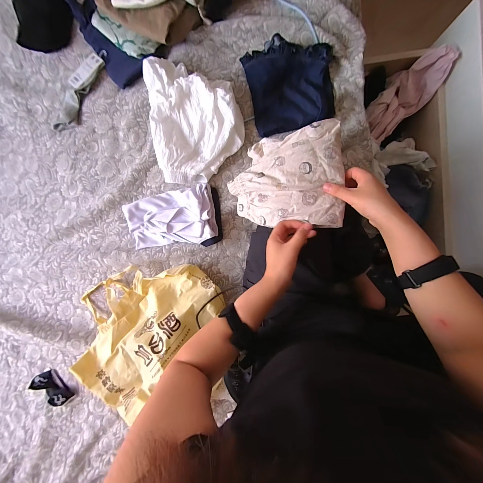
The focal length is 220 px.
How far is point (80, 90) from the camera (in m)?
0.594
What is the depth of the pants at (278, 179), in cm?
45.3
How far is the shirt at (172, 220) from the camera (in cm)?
57.2
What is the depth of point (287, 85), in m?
0.511
